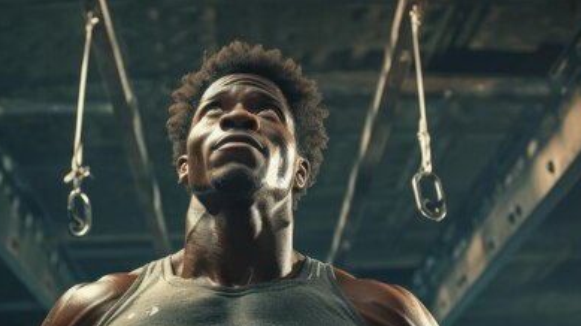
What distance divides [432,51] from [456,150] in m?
1.02

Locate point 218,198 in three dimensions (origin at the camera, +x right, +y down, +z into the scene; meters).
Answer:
(-0.21, 0.10, 1.92)

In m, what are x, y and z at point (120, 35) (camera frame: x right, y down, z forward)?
(-0.89, -0.67, 3.46)

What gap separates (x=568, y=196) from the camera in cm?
438

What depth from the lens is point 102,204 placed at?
5.00m

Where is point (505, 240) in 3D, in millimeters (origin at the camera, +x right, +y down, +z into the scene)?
(1330, 479, 4340)

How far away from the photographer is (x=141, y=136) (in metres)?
3.39

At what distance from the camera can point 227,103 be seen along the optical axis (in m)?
2.13

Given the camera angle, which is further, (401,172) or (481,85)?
(401,172)

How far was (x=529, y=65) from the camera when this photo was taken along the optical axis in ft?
13.2

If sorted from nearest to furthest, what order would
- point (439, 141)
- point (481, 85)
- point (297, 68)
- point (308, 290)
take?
point (308, 290) < point (297, 68) < point (481, 85) < point (439, 141)

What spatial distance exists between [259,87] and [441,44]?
1875 mm

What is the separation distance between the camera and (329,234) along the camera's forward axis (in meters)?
5.57

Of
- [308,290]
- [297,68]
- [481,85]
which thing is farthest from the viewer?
[481,85]

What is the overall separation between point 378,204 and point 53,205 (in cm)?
248

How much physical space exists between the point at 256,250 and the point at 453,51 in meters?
2.32

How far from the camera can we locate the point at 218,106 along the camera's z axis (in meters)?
2.13

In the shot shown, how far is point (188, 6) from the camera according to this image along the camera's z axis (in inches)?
131

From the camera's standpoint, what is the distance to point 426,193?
5.84m

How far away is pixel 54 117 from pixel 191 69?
0.81 meters

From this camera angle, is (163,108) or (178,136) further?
(163,108)

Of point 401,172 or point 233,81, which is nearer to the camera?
point 233,81

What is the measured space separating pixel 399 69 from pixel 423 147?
24.3 inches
